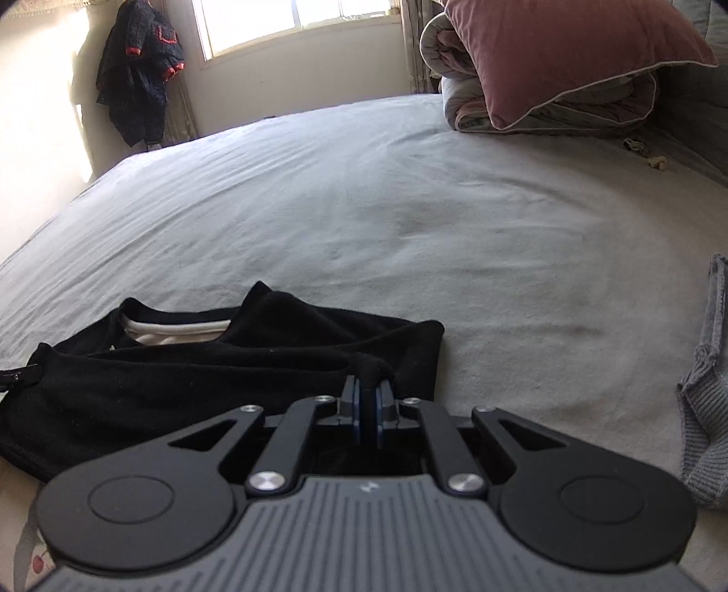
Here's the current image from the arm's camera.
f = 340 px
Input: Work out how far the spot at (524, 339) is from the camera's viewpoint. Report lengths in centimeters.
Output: It's about 18.4cm away.
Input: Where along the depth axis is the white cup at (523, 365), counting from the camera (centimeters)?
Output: This photo doesn't show any white cup.
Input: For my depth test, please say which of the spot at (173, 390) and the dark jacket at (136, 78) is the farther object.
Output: The farther one is the dark jacket at (136, 78).
